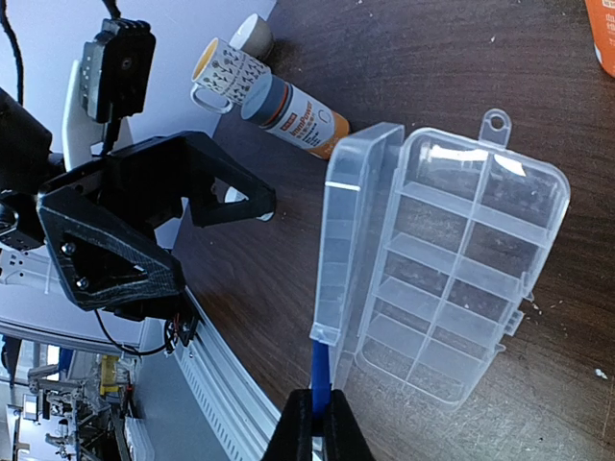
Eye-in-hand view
Input: Pixel (514, 105) and pixel (208, 71): which is further from the camera?
Output: pixel (208, 71)
Input: Estimate how far pixel (210, 260) lies from pixel (208, 71) in the physical scene.
Output: about 309 mm
Input: depth check: pixel (285, 303) vs pixel (60, 332), which is farther
Output: pixel (60, 332)
Input: How far is pixel (338, 46) away from pixel (514, 105)?
Output: about 279 mm
Input: Are the camera and pixel (338, 46) separated by more than 260 mm? (Y/N)
Output: Y
Input: Distance of pixel (39, 282) from the lens?
Output: about 365 mm
Input: Estimate depth: pixel (210, 260).
Output: about 517 mm
